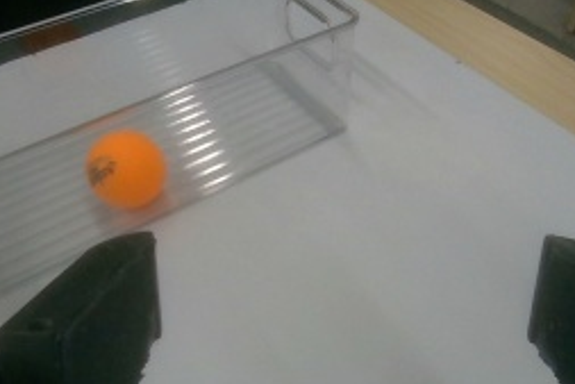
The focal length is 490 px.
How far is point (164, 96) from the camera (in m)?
0.22
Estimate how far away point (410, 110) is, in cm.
32.0
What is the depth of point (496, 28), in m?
0.41
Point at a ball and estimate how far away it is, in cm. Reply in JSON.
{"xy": [126, 167], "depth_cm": 23.7}
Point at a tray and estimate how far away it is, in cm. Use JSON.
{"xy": [296, 64], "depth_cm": 24.7}
